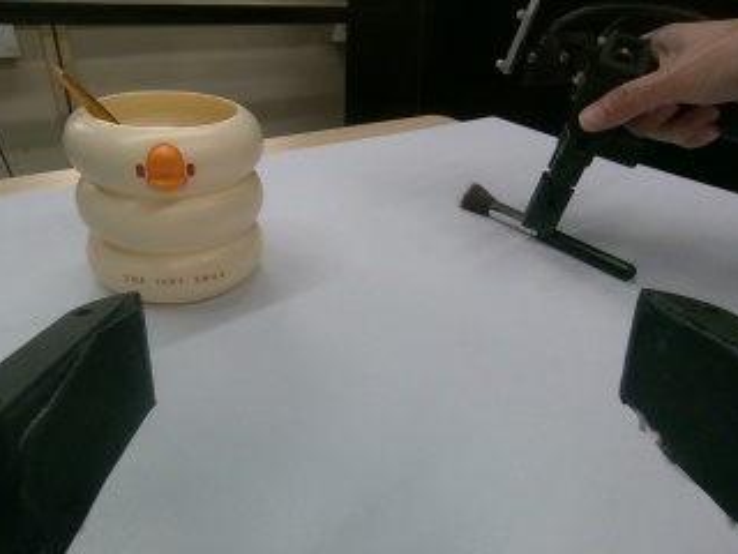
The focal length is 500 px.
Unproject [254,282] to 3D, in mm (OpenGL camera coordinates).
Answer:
(-70, -4, -302)

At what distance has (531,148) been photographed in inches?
23.64

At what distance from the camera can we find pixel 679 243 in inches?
16.33

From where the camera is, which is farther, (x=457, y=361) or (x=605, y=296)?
(x=605, y=296)

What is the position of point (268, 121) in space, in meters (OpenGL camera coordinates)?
(-0.366, 0.565, -1.787)

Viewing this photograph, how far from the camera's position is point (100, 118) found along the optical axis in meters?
0.239

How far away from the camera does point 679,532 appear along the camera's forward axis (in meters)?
0.195

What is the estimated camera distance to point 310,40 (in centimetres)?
176.5

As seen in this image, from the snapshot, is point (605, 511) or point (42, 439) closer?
point (42, 439)

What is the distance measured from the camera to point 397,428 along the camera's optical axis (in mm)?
219

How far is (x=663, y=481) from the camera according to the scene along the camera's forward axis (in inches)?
8.40

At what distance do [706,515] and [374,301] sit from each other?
17.8cm

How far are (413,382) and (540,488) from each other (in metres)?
0.071

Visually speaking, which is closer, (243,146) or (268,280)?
(243,146)

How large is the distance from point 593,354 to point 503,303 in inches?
2.26

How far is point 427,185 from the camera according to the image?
469 millimetres

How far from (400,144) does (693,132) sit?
29.3 centimetres
